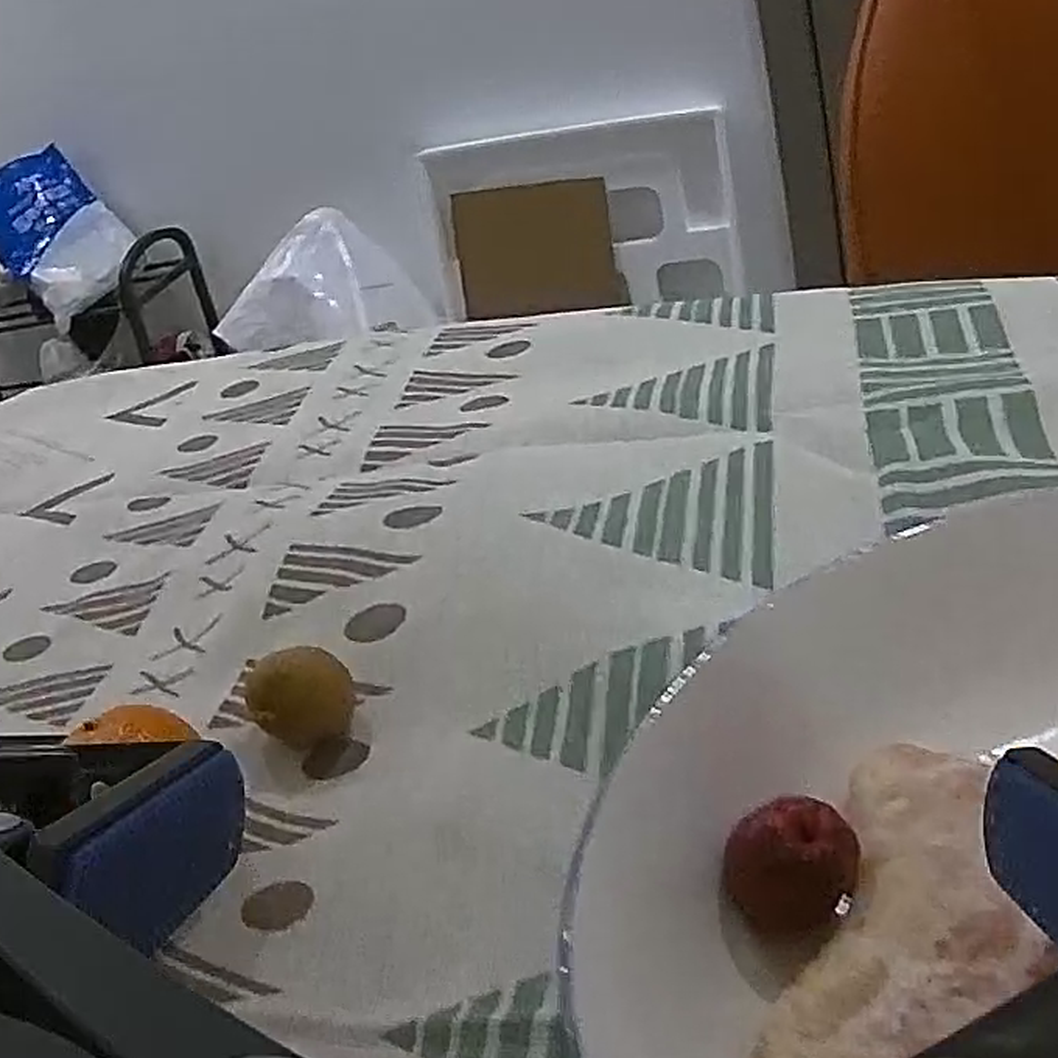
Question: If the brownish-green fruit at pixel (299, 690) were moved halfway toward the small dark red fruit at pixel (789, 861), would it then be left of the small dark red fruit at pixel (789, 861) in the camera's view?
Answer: yes

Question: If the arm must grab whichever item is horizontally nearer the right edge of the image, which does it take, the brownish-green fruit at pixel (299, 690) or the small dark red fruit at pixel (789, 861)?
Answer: the small dark red fruit

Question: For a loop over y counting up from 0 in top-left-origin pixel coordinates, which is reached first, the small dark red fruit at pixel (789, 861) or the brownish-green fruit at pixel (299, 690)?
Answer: the brownish-green fruit

